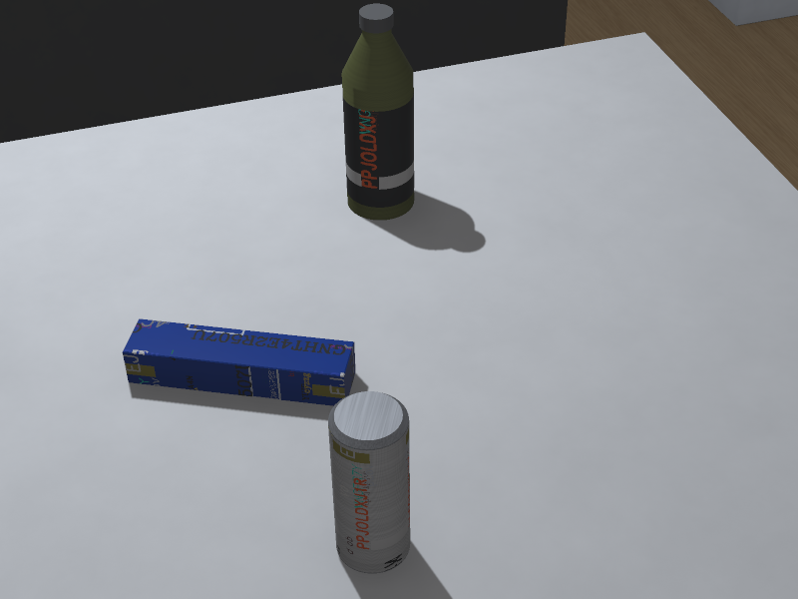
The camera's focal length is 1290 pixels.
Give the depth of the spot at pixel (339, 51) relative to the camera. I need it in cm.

Looks like 166.9 cm.

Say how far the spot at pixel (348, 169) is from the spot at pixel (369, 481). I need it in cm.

Around 44.3 cm.

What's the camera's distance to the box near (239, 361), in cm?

It's 102.4 cm away.

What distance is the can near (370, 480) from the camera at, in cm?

It's 83.9 cm away.

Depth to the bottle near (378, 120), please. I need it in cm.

Close to 115.4 cm.

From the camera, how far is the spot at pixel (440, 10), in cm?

Close to 167.8 cm.

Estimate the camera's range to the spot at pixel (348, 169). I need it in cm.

121.0 cm or so.

